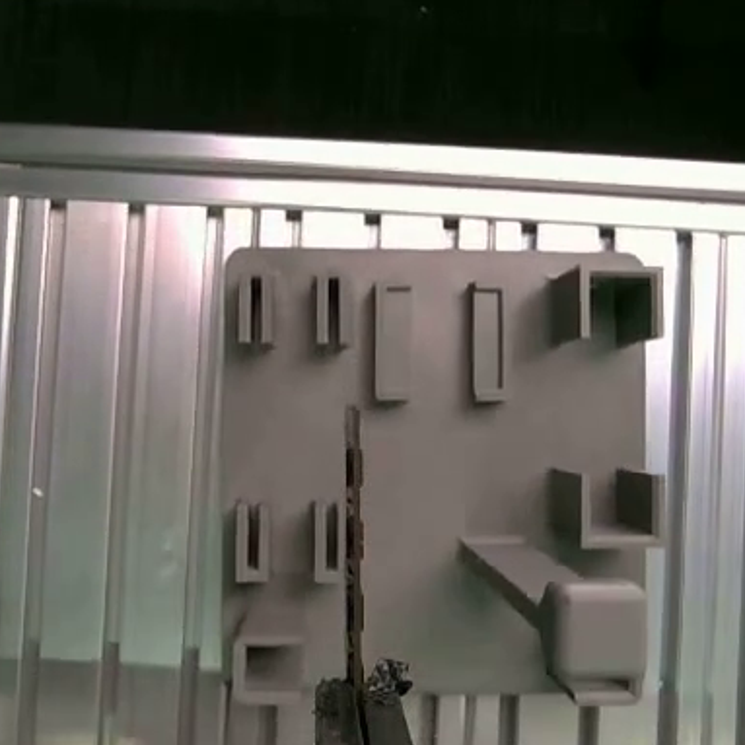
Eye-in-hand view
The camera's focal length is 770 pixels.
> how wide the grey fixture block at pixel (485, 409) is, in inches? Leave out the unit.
8
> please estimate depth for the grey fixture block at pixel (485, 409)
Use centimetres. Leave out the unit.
38
